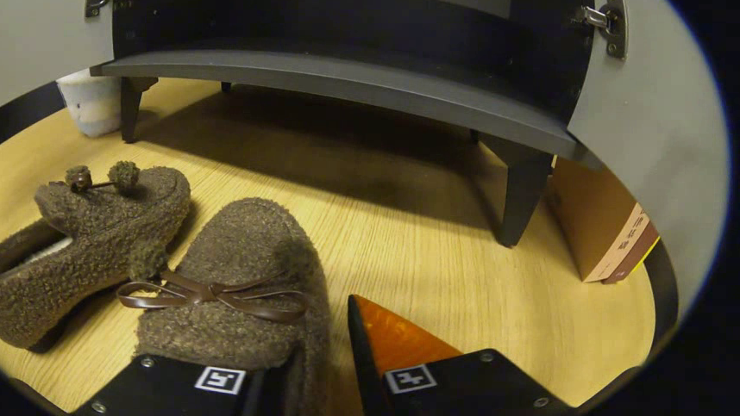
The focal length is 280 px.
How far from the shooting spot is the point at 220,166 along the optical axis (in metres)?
0.25

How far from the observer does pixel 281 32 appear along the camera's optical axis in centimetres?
35.3

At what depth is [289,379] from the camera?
0.277 feet

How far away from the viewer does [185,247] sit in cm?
17.1

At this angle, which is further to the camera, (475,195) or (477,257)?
(475,195)

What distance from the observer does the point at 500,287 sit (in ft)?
0.69

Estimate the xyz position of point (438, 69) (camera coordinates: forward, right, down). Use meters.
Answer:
(0.270, 0.087, -0.173)

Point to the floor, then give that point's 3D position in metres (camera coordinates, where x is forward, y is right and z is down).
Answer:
(433, 245), at (0.234, 0.056, 0.038)

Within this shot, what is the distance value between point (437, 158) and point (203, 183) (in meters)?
0.28

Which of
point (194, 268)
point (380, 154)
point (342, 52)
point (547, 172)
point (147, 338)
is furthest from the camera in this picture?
point (380, 154)

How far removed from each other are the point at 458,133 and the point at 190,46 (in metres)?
0.43

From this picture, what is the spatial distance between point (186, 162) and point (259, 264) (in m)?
0.20

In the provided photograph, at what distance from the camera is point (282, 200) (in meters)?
0.24

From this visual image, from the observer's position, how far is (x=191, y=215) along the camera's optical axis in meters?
0.20

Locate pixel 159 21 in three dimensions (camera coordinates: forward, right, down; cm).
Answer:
(20.0, -27.0, -28.1)

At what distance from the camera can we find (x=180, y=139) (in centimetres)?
27.6

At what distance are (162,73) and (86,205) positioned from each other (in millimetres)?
156

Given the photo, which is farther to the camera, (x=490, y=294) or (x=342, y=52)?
(x=342, y=52)

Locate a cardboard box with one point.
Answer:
(601, 228)
